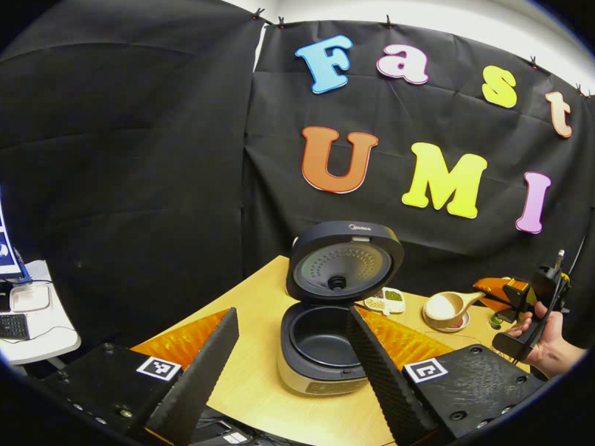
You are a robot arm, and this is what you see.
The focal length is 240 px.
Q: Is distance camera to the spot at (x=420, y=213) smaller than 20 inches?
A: nope
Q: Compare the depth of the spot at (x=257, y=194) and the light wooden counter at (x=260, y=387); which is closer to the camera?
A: light wooden counter at (x=260, y=387)
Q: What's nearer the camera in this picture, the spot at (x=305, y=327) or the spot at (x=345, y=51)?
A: spot at (x=305, y=327)
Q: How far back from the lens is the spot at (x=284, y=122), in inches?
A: 36.4
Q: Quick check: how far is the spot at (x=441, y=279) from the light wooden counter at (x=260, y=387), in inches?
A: 33.2
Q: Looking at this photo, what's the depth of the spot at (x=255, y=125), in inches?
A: 37.4
